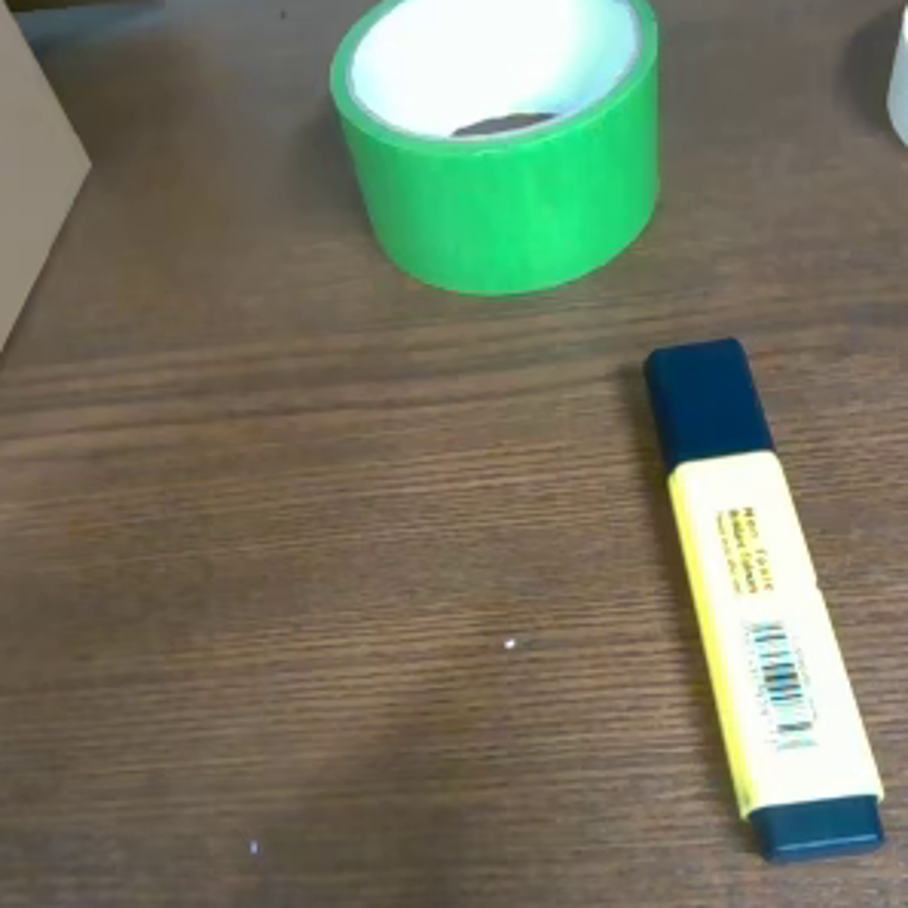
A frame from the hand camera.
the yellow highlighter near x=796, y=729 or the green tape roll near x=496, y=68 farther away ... green tape roll
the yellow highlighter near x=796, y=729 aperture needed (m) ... 0.024
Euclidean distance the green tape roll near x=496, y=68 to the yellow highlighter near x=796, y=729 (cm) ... 21.7
